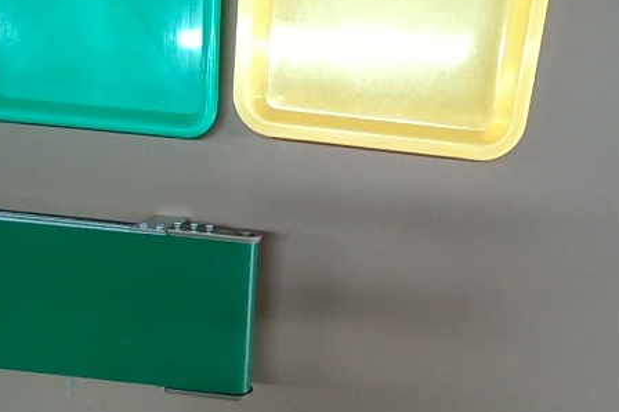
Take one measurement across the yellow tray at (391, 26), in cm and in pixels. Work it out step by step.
Physical size: about 26.7 cm
Edges: (238, 21), (540, 37)
Apparent size = sqrt((540 - 238)^2 + (37 - 21)^2) = 302 px
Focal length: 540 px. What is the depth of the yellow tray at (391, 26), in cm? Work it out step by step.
Distance = focal length * physical size / apparent size = 540 * 26.7 / 302 = 47.7 cm
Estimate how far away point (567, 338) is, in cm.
55.4
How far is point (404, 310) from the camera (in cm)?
55.4
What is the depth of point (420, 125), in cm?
50.9
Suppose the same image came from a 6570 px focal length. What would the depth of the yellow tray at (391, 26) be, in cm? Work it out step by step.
Distance = focal length * physical size / apparent size = 6570 * 26.7 / 302 = 580.9 cm
